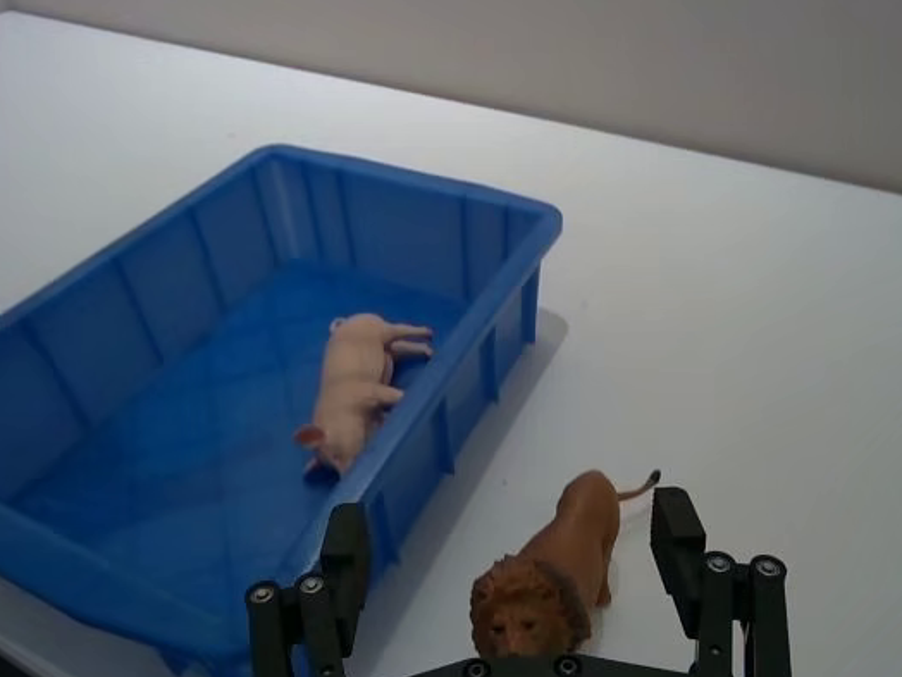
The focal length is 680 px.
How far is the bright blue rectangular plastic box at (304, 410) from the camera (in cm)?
29.0
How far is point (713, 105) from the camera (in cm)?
51.3
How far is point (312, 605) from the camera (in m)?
0.142
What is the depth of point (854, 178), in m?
0.501
